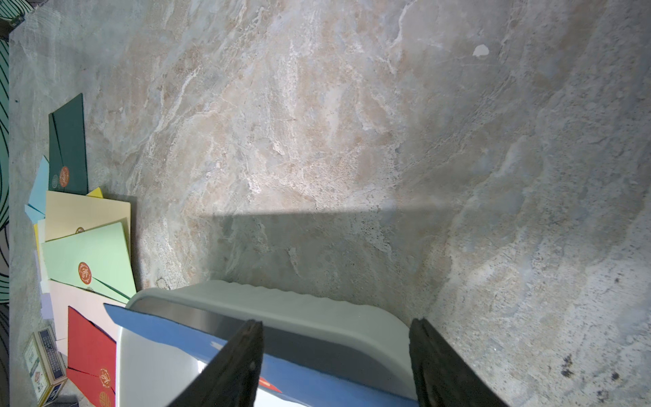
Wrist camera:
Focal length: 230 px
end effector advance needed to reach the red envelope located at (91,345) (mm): 134
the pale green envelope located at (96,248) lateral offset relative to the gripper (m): left: 0.312
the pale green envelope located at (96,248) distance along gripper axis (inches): 7.0
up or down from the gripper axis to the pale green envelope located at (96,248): down
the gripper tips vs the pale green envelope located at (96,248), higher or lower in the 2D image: lower
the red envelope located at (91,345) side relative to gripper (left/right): left
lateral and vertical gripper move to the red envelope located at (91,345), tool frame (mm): left: 333, down: 218
